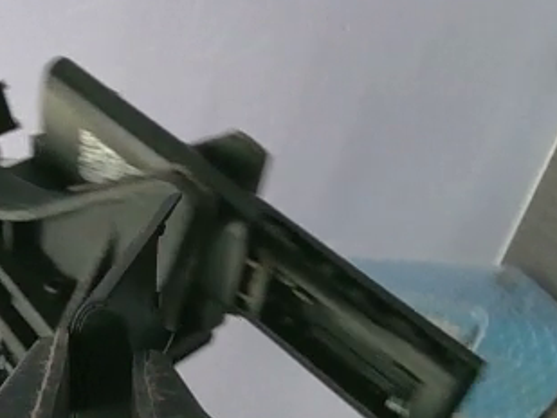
Ranking the point at [509, 318] and the point at [190, 274] by depth, the farther comes out as the point at [509, 318].
The point at [285, 301] appears at a camera distance of 20.3 cm.
Looking at the point at [215, 305] and the point at [404, 388], what sits nearer the lens is the point at [404, 388].
The camera is separated from the point at [379, 381] by 19.2 cm.
A string stretched from the point at [509, 318] to the point at [285, 301] would measure 40.3 cm.
Between the point at [215, 305] and the point at [278, 260], the distance is 3.8 cm.
